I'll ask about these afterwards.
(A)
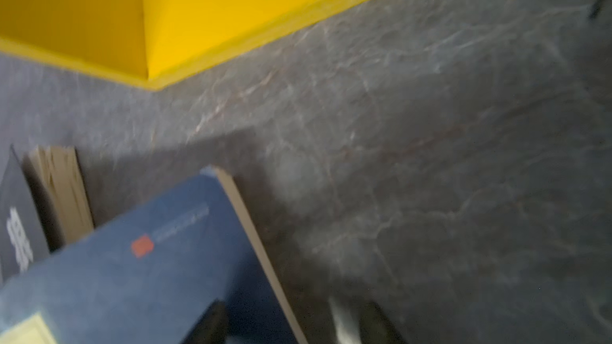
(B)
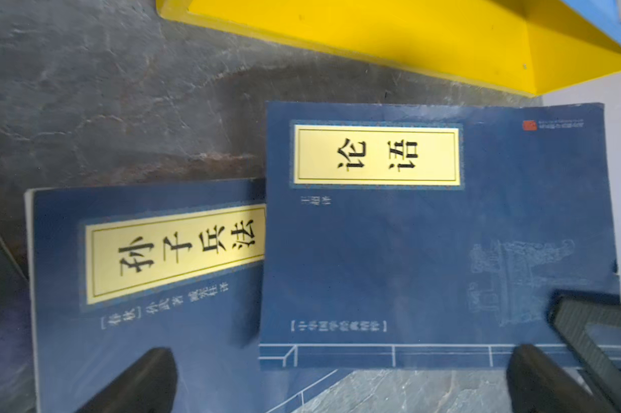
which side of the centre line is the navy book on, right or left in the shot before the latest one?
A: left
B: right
A
